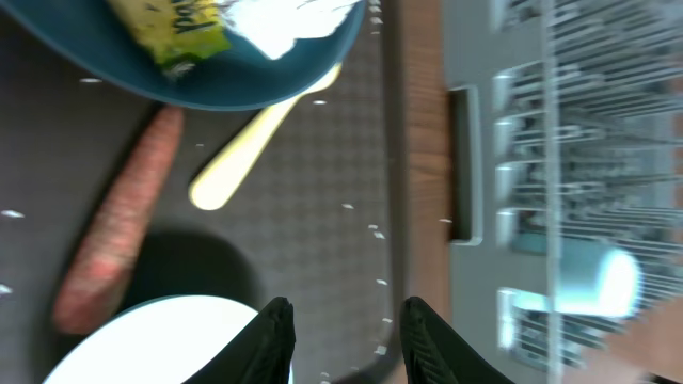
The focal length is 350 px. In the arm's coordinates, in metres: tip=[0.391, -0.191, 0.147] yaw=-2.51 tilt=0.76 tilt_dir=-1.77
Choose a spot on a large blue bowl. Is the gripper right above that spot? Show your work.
Large blue bowl: pixel (238, 81)
Going straight down, the gripper lands at: (203, 249)
Error right in the image ≈ 0.010 m
Error up in the image ≈ 0.100 m
Image right, in the arm's axes = (cos(yaw), sin(yaw)) = (cos(-2.51), sin(-2.51)) = (-0.807, -0.590)
Image up, in the arm's axes = (-sin(yaw), cos(yaw)) = (0.590, -0.807)
Move = error right × image right + error up × image up = 0.010 × (-0.807, -0.590) + 0.100 × (0.590, -0.807) = (0.051, -0.087) m
Target = tip + move = (0.391, -0.191) + (0.051, -0.087) = (0.442, -0.278) m
Distance to move = √(0.051² + (-0.087)²) = 0.101 m
Lined up (within 0.02 m)? 0.101 ≥ 0.02, so no
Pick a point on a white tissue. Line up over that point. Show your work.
White tissue: pixel (271, 21)
Going straight down, the gripper lands at: (203, 249)
Error right in the image ≈ 0.025 m
Error up in the image ≈ 0.136 m
Image right, in the arm's axes = (cos(yaw), sin(yaw)) = (cos(-2.51), sin(-2.51)) = (-0.807, -0.590)
Image up, in the arm's axes = (-sin(yaw), cos(yaw)) = (0.590, -0.807)
Move = error right × image right + error up × image up = 0.025 × (-0.807, -0.590) + 0.136 × (0.590, -0.807) = (0.060, -0.125) m
Target = tip + move = (0.391, -0.191) + (0.060, -0.125) = (0.451, -0.316) m
Distance to move = √(0.060² + (-0.125)²) = 0.139 m
Lined up before the move (within 0.02 m)? 0.139 ≥ 0.02, so no
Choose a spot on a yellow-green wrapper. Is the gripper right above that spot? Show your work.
Yellow-green wrapper: pixel (174, 26)
Going straight down, the gripper lands at: (203, 249)
Error right in the image ≈ -0.023 m
Error up in the image ≈ 0.127 m
Image right, in the arm's axes = (cos(yaw), sin(yaw)) = (cos(-2.51), sin(-2.51)) = (-0.807, -0.590)
Image up, in the arm's axes = (-sin(yaw), cos(yaw)) = (0.590, -0.807)
Move = error right × image right + error up × image up = -0.023 × (-0.807, -0.590) + 0.127 × (0.590, -0.807) = (0.093, -0.089) m
Target = tip + move = (0.391, -0.191) + (0.093, -0.089) = (0.484, -0.280) m
Distance to move = √(0.093² + (-0.089)²) = 0.129 m
Lined up (within 0.02 m)? 0.129 ≥ 0.02, so no
